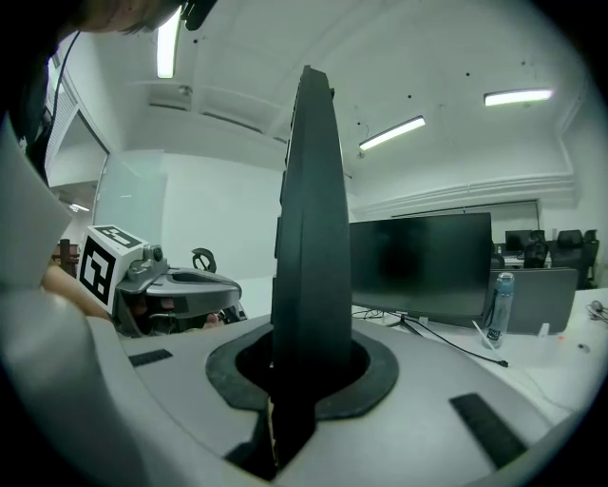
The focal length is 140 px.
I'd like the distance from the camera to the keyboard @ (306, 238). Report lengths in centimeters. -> 7.1 centimeters
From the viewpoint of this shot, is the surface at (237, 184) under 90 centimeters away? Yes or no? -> no
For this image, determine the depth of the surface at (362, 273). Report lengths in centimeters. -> 56.9 centimeters
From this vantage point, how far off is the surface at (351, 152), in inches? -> 130.2 inches
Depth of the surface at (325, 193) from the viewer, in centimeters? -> 7.8 centimeters
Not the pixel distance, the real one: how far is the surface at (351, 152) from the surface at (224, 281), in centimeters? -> 416.1 centimeters
